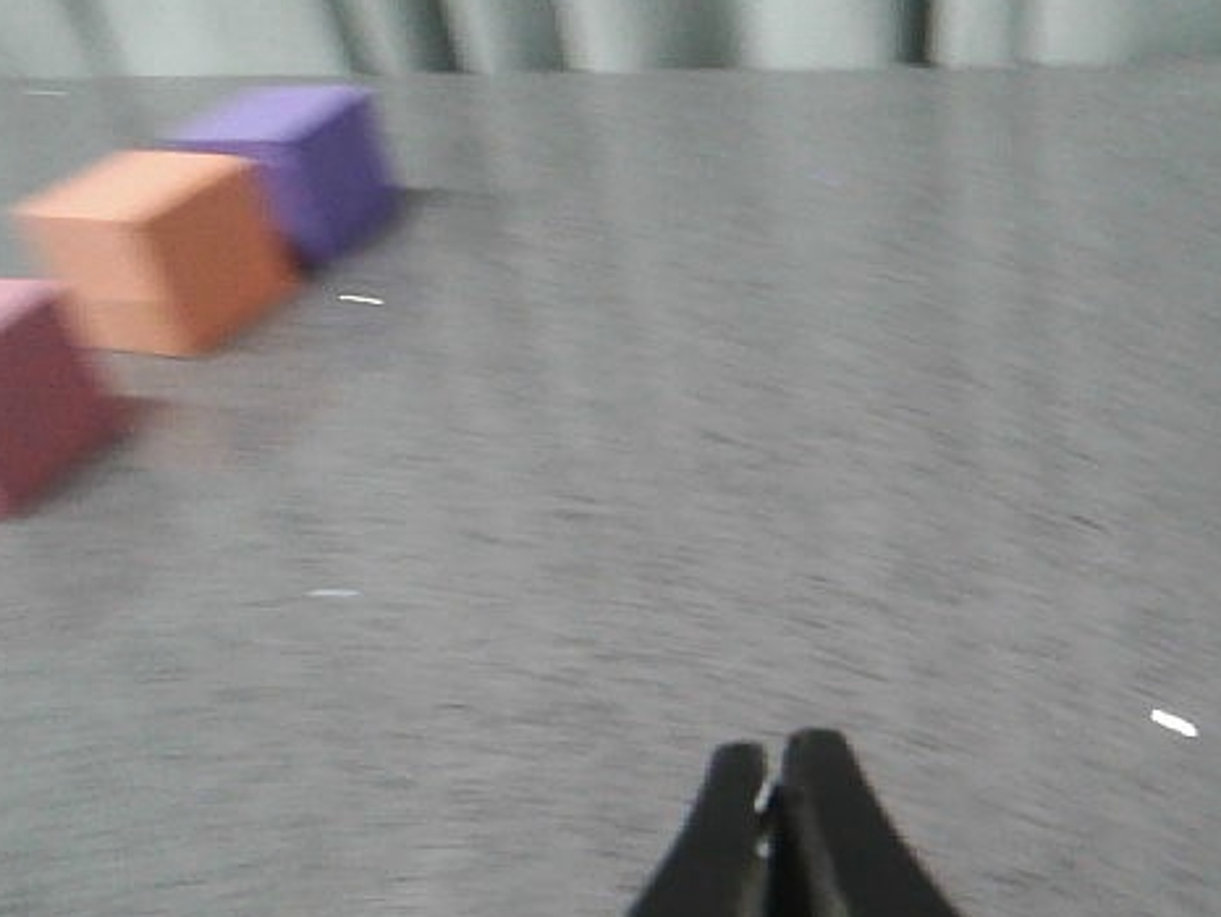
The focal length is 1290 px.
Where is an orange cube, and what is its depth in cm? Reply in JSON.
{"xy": [163, 244], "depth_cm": 48.7}
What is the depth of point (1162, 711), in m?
0.292
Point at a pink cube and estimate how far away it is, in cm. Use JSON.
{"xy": [30, 407], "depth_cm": 43.3}
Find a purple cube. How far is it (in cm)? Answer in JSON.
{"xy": [307, 134], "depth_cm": 53.9}
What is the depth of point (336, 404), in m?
0.460
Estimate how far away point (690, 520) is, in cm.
37.4
